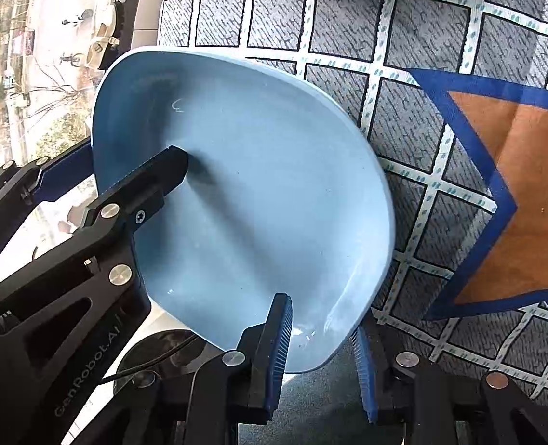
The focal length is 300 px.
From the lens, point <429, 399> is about 5.3 cm away.
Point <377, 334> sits 8.6 cm from the camera.
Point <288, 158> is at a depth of 11.8 cm.
